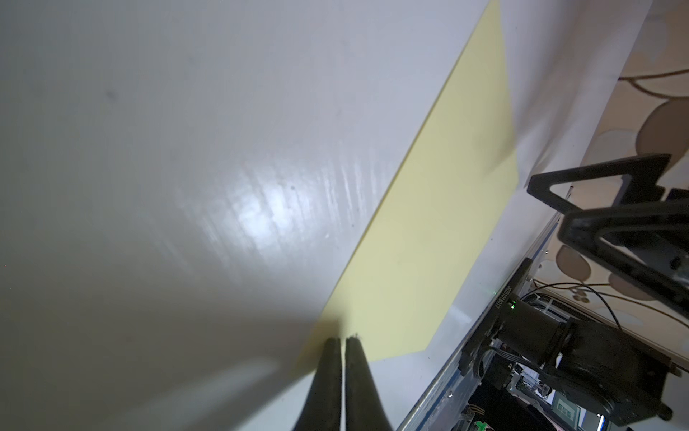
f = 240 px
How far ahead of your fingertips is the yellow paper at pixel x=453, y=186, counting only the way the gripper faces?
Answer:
0.041m
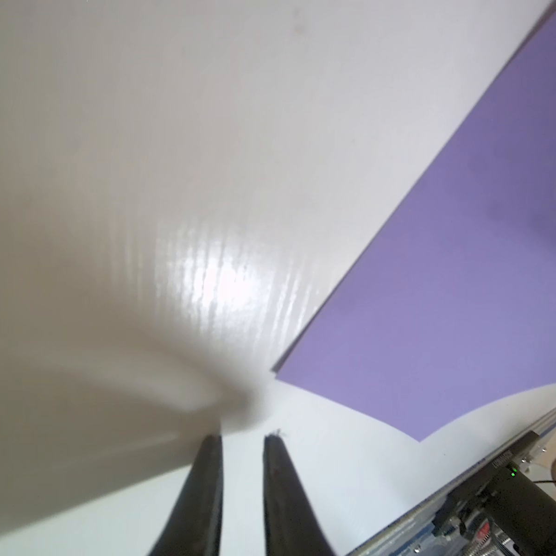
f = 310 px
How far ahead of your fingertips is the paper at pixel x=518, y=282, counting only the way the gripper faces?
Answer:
0.057m
